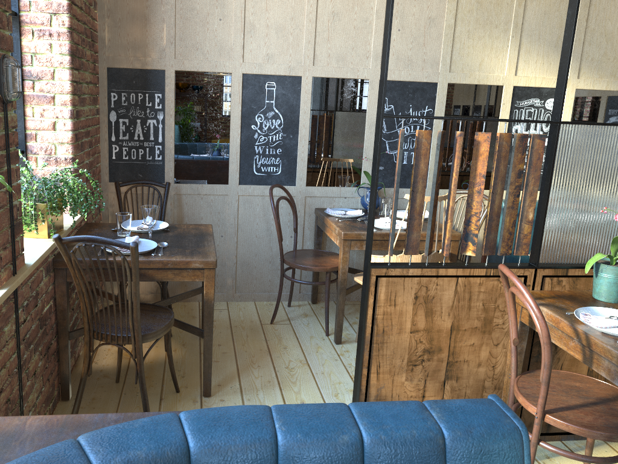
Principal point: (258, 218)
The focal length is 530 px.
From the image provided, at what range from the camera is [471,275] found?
2.19m

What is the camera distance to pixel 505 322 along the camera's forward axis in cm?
226

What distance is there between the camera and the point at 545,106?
393 cm

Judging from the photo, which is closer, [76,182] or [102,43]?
[76,182]

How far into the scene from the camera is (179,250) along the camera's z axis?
8.62 ft

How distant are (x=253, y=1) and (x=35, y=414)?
2.76m

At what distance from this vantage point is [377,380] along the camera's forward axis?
7.39ft

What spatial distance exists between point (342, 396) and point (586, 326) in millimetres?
1240

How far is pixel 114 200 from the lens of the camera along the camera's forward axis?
3.71m

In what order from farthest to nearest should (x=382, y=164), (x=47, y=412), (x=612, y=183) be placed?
(x=382, y=164), (x=47, y=412), (x=612, y=183)

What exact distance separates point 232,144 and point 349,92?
2.96 feet

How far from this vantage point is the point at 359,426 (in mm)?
1082

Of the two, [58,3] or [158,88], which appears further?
[158,88]

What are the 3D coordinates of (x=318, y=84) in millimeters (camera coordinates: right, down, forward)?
(414, -928, 3703)

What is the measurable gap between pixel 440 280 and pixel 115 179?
7.72ft

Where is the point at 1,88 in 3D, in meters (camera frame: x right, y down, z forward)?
(-0.83, -0.42, 1.72)

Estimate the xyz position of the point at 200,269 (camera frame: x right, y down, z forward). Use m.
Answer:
(-0.27, 0.24, 2.51)

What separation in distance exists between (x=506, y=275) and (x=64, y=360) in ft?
6.50

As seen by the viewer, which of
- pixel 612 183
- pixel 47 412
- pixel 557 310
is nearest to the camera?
pixel 557 310

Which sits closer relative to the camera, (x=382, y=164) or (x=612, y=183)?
(x=612, y=183)

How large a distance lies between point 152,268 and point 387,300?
1.07 m

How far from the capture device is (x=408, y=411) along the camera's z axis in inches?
44.5

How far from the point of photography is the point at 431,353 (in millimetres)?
2255
